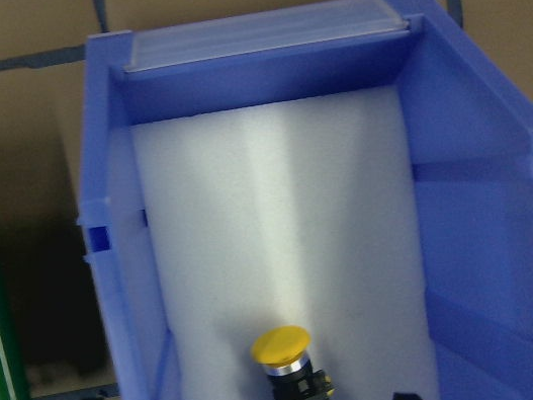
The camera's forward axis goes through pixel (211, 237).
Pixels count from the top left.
1. Please provide the camera-relative position of the yellow button as an (x, y, z) triple in cm, using the convention x right, y down, z forward.
(4.2, 6.6, 28.8)
2. How many cm is the white foam from the camera along each axis? The axes are x right, y down, z forward; give signed x, y, z.
(4.6, -1.6, 30.4)
